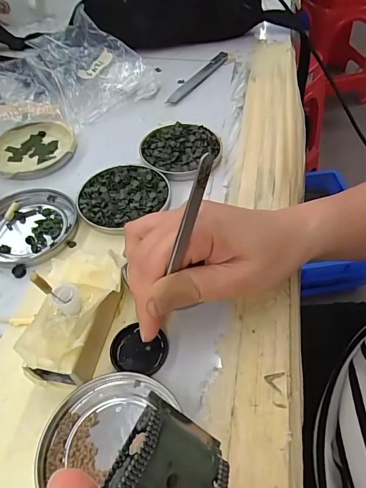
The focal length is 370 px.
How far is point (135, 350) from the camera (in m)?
0.236
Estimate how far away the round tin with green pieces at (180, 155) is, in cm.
36.2
